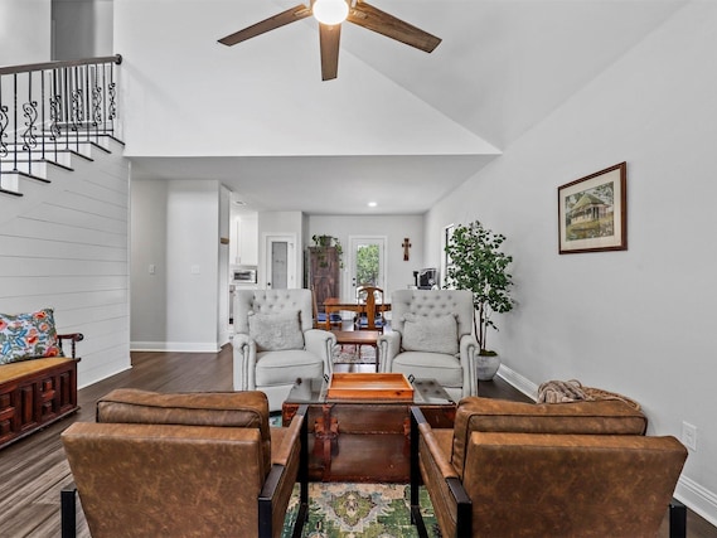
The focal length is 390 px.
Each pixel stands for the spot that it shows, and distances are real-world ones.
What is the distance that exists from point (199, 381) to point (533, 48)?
13.4 feet

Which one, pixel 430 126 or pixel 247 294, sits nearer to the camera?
pixel 247 294

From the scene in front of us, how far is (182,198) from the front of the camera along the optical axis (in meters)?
5.34

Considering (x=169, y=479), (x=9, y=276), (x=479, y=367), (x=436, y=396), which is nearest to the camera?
(x=169, y=479)

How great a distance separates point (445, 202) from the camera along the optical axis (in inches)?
268

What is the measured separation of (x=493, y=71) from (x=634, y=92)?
116cm

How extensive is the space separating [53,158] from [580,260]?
4.64 metres

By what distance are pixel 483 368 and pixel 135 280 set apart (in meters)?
4.67

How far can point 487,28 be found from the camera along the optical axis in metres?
2.87

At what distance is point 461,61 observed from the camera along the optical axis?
332 cm

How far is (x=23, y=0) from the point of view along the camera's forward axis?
172 inches

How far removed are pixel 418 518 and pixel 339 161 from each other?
12.0ft

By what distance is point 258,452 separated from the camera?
1064 mm

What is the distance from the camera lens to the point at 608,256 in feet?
8.66

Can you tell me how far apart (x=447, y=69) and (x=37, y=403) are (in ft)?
13.7

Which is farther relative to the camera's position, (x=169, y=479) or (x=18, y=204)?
(x=18, y=204)

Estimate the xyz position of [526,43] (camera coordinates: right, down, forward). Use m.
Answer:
(1.18, -1.59, 2.83)

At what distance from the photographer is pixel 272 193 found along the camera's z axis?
6.33 metres

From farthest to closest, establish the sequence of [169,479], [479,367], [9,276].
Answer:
[479,367], [9,276], [169,479]

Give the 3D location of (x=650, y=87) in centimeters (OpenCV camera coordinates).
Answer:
(164, -102, 228)

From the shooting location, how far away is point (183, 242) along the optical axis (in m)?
5.33

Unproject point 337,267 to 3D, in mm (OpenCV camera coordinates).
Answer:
(-497, -28, 8815)

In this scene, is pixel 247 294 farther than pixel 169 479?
Yes
